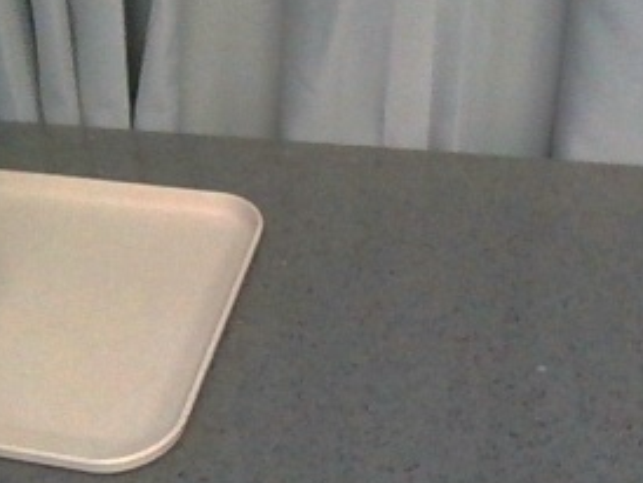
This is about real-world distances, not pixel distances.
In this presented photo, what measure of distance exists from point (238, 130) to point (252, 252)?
0.168 metres

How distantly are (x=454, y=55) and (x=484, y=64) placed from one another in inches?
0.97

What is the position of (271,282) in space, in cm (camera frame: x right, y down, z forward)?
(-2.9, 2.3, 53.3)

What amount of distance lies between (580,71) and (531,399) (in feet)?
0.831

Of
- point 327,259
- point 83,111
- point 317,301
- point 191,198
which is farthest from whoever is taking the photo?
point 83,111

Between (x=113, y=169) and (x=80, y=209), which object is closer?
(x=80, y=209)

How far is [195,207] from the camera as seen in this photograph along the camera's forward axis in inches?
23.28

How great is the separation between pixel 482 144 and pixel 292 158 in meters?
0.137

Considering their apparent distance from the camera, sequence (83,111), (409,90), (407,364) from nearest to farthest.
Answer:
(407,364) → (409,90) → (83,111)

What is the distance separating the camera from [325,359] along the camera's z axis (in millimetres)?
478

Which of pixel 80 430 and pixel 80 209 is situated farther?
pixel 80 209

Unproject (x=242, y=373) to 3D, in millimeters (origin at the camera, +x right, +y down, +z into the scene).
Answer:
(-40, 66, 468)

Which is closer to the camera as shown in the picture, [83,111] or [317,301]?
[317,301]

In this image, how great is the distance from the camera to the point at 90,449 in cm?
42.3

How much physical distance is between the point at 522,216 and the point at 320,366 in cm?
19.6

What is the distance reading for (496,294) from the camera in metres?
0.527

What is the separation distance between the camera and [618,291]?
530 mm

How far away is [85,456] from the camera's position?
418mm

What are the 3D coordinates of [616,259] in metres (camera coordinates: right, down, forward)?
(0.173, 0.010, 0.557)

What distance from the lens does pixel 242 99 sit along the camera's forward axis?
0.674m

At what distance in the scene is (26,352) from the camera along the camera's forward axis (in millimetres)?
477

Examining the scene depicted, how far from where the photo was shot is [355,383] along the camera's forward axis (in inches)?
18.23

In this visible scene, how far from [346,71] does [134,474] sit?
0.321 m
